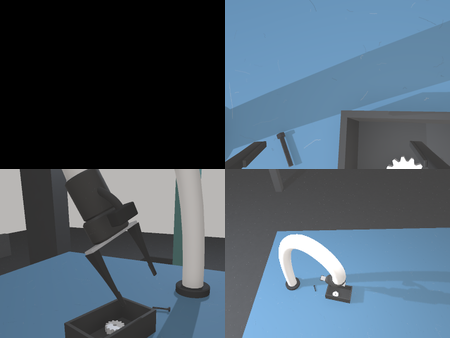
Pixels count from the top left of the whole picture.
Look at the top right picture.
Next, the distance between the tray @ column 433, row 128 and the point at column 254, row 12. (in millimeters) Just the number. 312
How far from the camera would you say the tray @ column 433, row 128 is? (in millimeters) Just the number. 196
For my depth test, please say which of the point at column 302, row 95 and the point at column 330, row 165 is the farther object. point at column 302, row 95
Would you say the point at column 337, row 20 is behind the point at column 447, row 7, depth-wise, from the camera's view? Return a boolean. True
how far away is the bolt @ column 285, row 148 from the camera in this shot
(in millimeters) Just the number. 243
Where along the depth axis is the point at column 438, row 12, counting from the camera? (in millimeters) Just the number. 227
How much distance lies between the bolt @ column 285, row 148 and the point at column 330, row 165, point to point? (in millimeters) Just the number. 60
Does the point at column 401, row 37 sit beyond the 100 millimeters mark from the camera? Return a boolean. True
